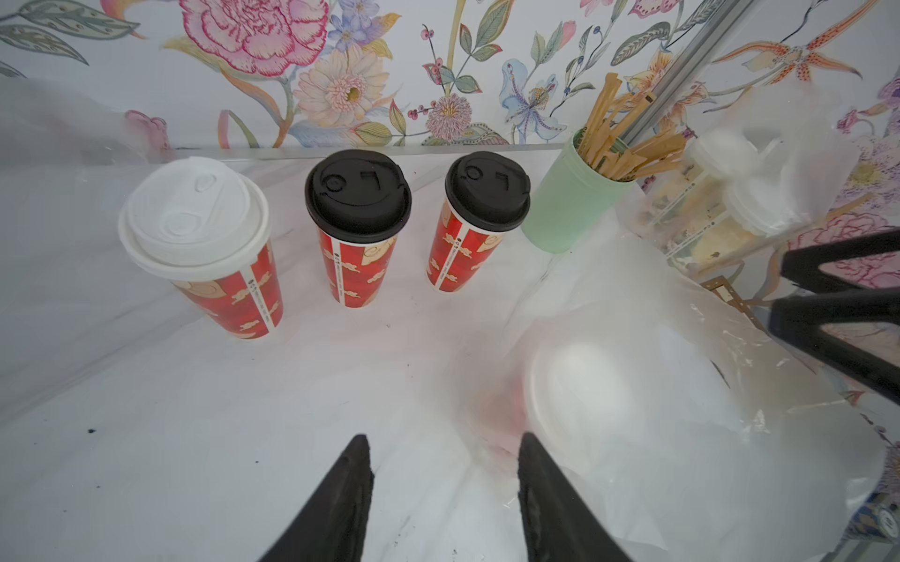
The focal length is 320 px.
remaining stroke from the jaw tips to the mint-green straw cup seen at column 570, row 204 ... 36.7 cm
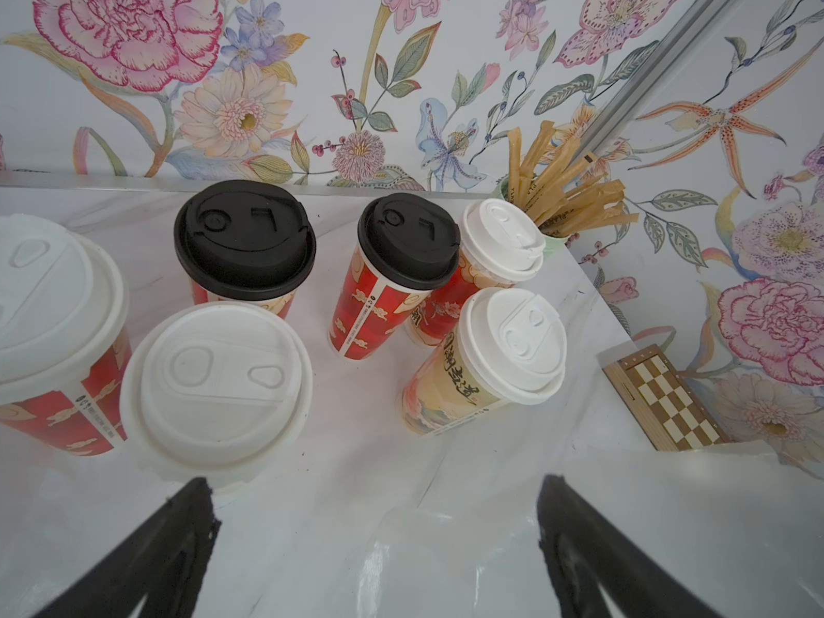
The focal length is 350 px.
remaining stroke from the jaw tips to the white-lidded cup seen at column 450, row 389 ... 16.1 cm
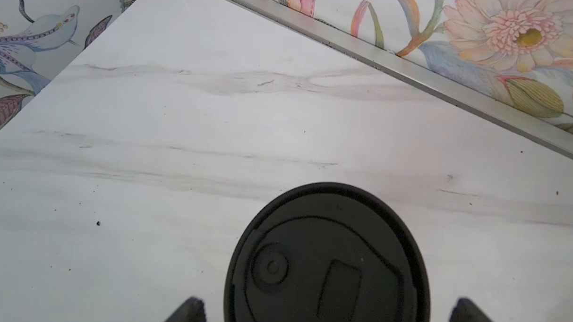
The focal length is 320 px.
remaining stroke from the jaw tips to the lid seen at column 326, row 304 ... 2.1 cm
